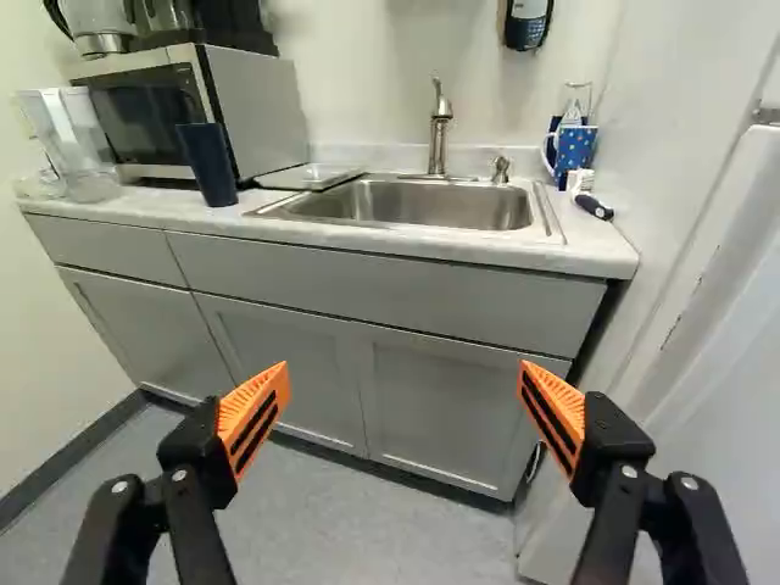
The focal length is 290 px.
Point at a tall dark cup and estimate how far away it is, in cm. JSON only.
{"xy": [210, 163], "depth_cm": 61.3}
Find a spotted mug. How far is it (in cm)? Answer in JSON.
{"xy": [575, 150], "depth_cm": 71.6}
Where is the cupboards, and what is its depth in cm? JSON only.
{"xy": [439, 402], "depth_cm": 69.9}
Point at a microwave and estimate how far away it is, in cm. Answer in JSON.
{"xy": [263, 109], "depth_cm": 81.4}
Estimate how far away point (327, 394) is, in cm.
83.6
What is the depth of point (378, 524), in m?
0.826
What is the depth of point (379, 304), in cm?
58.5
